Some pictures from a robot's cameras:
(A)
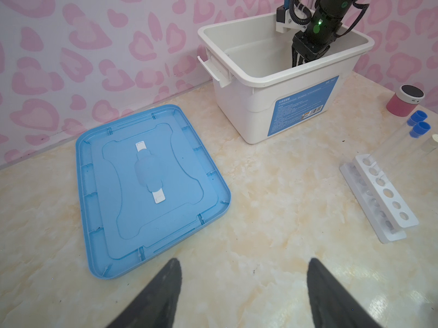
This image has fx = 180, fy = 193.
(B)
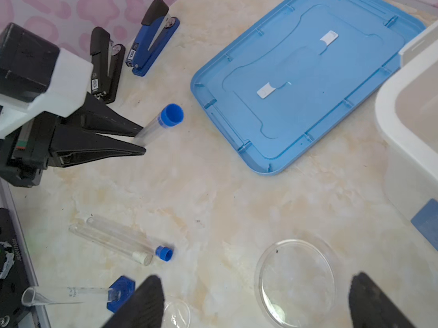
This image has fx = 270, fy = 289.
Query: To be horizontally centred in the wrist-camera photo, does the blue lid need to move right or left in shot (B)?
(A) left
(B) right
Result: (A)
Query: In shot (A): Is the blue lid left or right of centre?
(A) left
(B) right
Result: (A)
